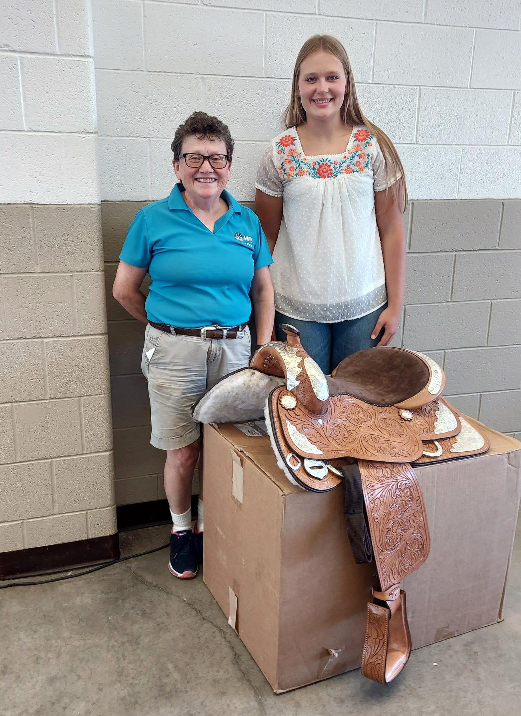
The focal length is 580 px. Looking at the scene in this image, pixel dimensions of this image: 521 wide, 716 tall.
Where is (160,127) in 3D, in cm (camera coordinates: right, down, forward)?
(-35, -81, 205)

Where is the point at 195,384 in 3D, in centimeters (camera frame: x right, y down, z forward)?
(-21, 9, 191)

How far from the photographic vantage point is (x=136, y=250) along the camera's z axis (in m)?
1.81

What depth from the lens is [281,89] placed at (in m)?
2.13

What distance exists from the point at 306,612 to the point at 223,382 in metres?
0.66

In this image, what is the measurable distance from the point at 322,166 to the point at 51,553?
5.47 feet

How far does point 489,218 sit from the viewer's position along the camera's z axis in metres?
2.52

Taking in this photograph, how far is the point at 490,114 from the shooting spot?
7.89 feet

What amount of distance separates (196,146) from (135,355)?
851 mm

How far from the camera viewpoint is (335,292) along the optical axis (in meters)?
2.03

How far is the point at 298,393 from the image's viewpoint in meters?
1.51

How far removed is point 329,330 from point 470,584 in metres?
0.95

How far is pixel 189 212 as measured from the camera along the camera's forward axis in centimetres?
181

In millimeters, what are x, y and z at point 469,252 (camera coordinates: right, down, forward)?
(910, -460, 2529)

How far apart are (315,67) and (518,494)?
1.47m

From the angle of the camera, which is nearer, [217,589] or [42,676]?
[42,676]

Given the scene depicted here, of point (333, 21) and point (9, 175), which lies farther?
point (333, 21)

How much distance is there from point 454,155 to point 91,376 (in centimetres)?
170

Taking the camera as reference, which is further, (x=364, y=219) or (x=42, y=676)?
(x=364, y=219)

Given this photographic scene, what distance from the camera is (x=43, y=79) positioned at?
171 cm

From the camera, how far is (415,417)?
1661 millimetres
